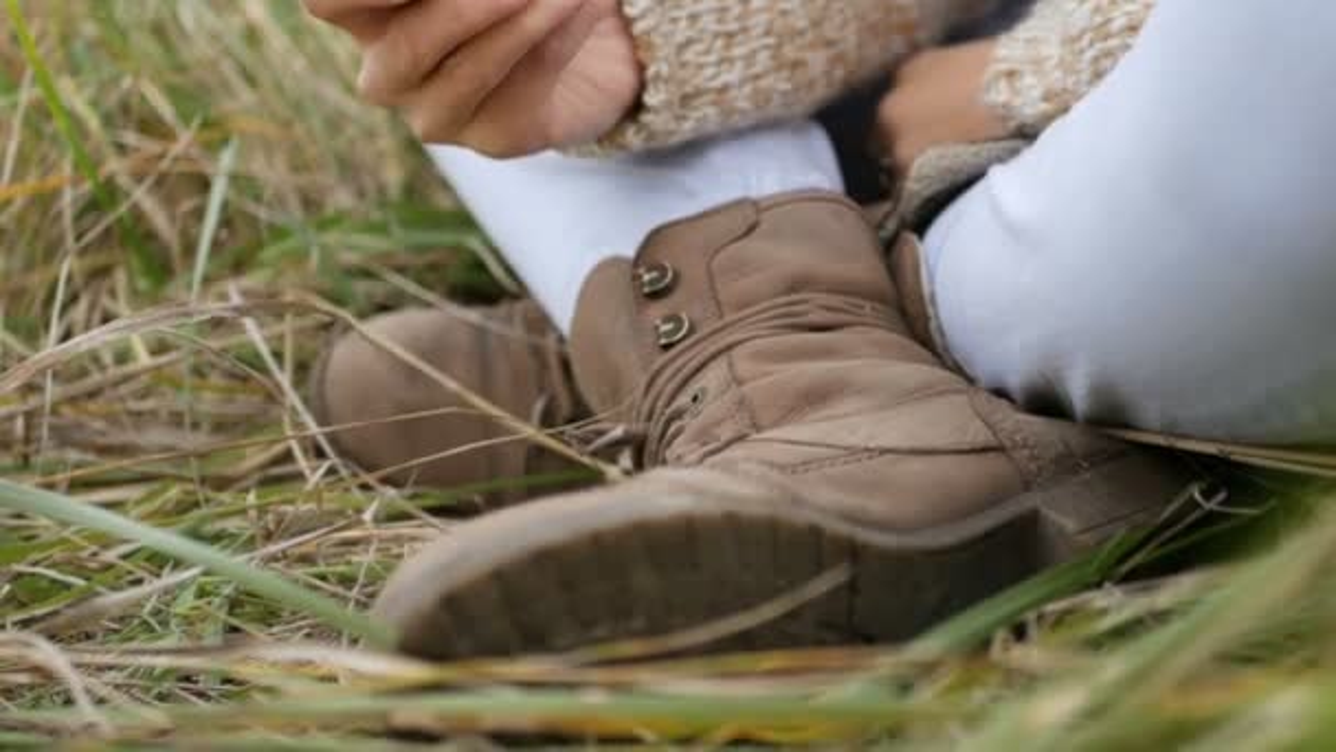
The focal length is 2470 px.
What is the distance between the camera and the rubber boot sole near <739, 566>?
0.76 m

What is the distance between the camera and the spot at pixel <1143, 480>?
0.85 m

What is the distance between the camera and the brown leather boot near <772, 458>?
0.82 m

What is the distance between the camera and the spot at pixel <1297, 401>?
0.81 m

What is the distance between the camera and the spot at pixel <746, 126>?
1.00 m

